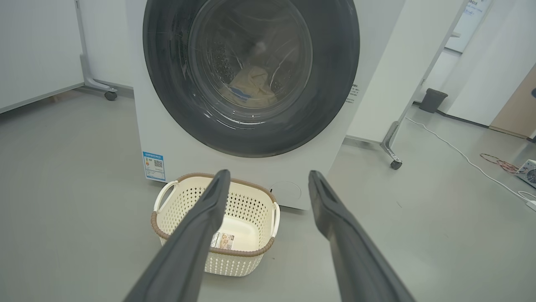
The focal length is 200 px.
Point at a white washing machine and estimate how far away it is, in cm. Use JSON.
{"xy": [235, 116], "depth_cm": 55.3}
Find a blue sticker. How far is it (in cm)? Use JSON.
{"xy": [153, 160], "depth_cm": 62.2}
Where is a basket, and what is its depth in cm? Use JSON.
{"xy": [250, 225], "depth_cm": 61.7}
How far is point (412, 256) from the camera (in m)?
0.655
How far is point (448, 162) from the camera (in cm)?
142.1
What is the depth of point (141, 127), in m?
0.568
